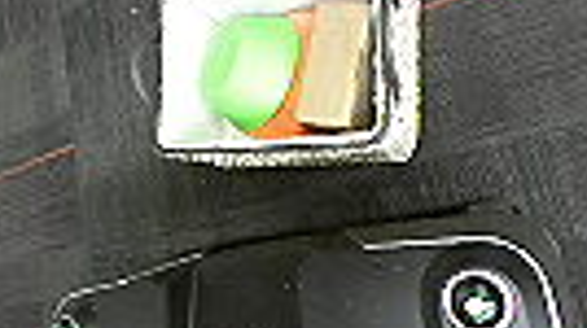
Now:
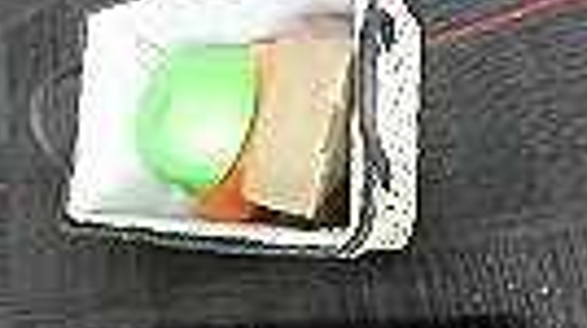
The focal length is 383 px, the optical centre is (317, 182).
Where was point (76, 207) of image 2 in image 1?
[166, 140]
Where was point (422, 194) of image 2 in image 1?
[424, 120]
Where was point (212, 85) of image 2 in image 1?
[265, 42]
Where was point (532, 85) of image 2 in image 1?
[500, 34]
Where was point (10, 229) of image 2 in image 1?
[79, 181]
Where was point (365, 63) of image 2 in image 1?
[385, 15]
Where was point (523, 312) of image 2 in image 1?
[495, 195]
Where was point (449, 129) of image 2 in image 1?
[441, 70]
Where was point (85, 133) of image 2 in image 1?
[166, 84]
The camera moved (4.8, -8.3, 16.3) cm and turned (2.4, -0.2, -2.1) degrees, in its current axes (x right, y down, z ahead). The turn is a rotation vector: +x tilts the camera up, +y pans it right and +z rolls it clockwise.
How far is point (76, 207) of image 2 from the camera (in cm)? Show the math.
In image 1: (166, 140)
Lens distortion: small
With the camera's turn undone = (166, 140) rotated by (-2.4, 0.2, 2.1) degrees = (169, 151)
Shift in x = 169 - 76 = 93 px
Pixels from centre = 169 - 317 = -148 px
Depth = (focal length × move right - pixels from centre × move ahead) / shift = (383 × 4.8 - (-148) × 16.3) / 93 = (1838.4 - (-2412.4)) / 93 = 4250.8 / 93 = 45.7 cm
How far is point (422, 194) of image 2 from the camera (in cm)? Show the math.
In image 1: (424, 120)
Lens distortion: small
With the camera's turn undone = (424, 120) rotated by (-2.4, 0.2, 2.1) degrees = (427, 140)
Shift in y = 140 - 194 = -54 px
Pixels from centre = 140 - 182 = -42 px
Depth = (focal length × move down - pixels from centre × move ahead) / shift = (383 × (-8.3) - (-42) × 16.3) / (-54) = (-3178.9 - (-684.6)) / (-54) = -2494.3 / (-54) = 46.2 cm
